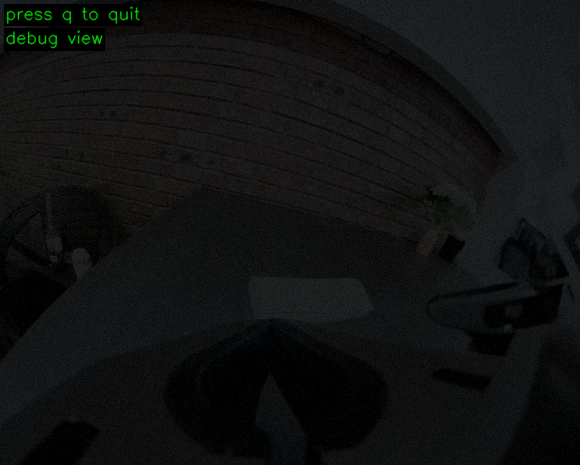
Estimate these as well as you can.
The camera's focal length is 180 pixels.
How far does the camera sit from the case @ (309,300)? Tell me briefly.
It's about 8.5 inches away.
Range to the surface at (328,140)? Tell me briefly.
I'd say 23.3 inches.
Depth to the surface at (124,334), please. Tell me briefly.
Looks like 4.5 inches.
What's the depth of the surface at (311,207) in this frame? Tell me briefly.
The surface at (311,207) sits about 26.9 inches away.
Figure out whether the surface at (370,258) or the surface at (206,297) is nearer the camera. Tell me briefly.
That's the surface at (206,297).
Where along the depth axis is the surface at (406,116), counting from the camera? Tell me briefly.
About 23.0 inches from the camera.
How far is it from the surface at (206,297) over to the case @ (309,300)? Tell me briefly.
I get 4.8 inches.
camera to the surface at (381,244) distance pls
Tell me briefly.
Somewhere near 24.2 inches.
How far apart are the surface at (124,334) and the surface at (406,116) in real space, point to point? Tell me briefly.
They're about 36.8 inches apart.
